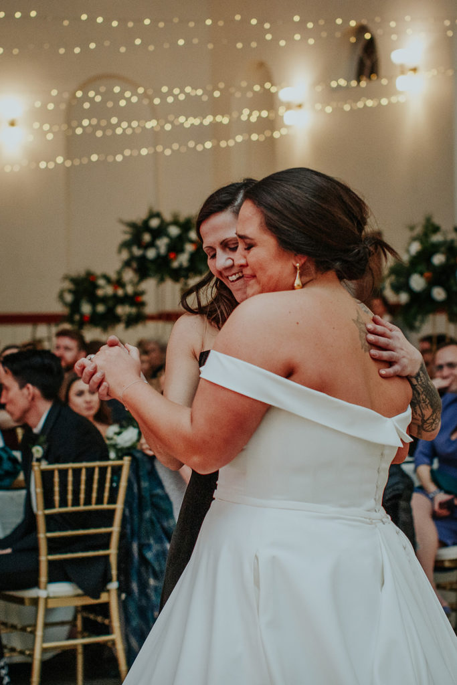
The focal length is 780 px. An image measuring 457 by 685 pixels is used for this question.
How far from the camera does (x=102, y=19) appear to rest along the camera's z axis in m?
9.53

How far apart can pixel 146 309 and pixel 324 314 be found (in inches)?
324

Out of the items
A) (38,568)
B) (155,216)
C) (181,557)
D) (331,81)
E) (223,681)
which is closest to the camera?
(223,681)

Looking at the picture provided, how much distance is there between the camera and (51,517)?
354 cm

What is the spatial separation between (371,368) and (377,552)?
0.35 metres

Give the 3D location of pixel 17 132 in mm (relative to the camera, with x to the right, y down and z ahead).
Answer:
(-2540, -2528, 9391)

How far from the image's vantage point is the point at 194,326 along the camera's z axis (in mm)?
1883

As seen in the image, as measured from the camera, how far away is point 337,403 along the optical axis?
1.41m

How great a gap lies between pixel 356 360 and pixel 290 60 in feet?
28.0

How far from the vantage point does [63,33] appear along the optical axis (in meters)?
9.58

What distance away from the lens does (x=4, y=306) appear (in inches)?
366

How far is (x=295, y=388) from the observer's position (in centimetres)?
139

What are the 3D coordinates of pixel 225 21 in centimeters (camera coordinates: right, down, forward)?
(-4, -399, 970)

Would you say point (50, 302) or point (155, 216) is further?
point (50, 302)

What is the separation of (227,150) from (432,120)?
277 cm

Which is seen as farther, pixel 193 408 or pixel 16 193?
pixel 16 193

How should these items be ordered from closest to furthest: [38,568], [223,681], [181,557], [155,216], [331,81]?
1. [223,681]
2. [181,557]
3. [38,568]
4. [155,216]
5. [331,81]

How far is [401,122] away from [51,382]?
19.3ft

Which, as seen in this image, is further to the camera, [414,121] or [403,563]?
[414,121]

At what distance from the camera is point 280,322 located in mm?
1378

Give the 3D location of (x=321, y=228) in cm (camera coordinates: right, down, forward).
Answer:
(17, -21, 144)

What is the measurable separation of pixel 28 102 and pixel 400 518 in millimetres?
7917

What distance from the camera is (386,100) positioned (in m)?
8.41
